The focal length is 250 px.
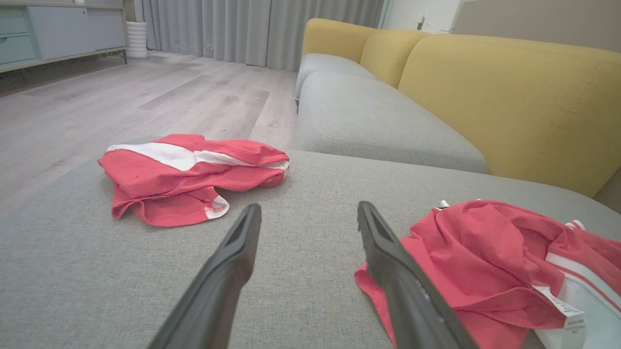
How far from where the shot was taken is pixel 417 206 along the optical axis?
353 millimetres

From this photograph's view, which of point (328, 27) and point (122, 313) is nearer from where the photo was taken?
point (122, 313)

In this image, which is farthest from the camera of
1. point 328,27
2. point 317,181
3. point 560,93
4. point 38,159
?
point 328,27

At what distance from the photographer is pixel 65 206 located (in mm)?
273

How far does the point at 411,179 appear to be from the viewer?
0.435 meters

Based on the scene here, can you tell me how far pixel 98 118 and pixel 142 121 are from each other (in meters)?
0.221

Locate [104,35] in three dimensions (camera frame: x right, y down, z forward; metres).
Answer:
(-1.806, -1.221, 2.138)

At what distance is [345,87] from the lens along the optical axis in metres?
1.166

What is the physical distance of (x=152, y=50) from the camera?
11.098 ft

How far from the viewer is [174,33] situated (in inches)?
131.56

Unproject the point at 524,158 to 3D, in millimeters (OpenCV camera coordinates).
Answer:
(606, -46, 693)

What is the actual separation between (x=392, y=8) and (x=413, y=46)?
1.734 m

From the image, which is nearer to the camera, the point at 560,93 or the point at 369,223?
the point at 369,223

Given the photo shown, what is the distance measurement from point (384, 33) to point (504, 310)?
7.626 ft

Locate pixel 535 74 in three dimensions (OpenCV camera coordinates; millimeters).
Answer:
(635, -285, 694)

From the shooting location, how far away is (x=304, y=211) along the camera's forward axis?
31.0cm

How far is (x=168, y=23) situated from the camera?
10.733 feet

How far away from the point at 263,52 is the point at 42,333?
3.824 metres

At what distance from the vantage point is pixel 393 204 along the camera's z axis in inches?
13.75

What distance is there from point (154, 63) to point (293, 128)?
2101 mm

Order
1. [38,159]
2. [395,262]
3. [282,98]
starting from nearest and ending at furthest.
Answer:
1. [395,262]
2. [38,159]
3. [282,98]

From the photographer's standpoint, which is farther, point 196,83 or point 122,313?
point 196,83

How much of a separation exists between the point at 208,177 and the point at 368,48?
101.08 inches
